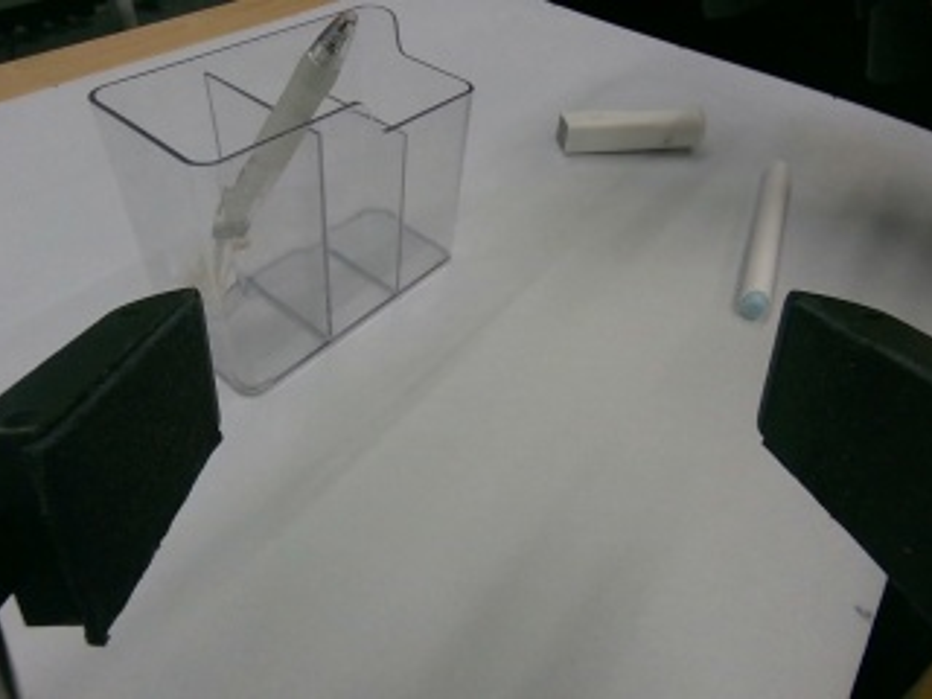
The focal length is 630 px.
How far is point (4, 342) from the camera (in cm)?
25.6
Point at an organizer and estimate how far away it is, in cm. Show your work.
Location: (353, 219)
Opposite edges: (141, 251), (464, 144)
Apparent span = √((464 - 141)² + (251 - 144)²) = 340 px
Physical span ≈ 13.3 cm
Depth = focal length × physical span / apparent span = 630 × 13.3 / 340 = 24.6 cm
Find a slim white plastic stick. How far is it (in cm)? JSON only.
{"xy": [758, 283], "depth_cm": 30.1}
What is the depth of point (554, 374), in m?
0.268
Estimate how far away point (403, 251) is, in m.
0.273
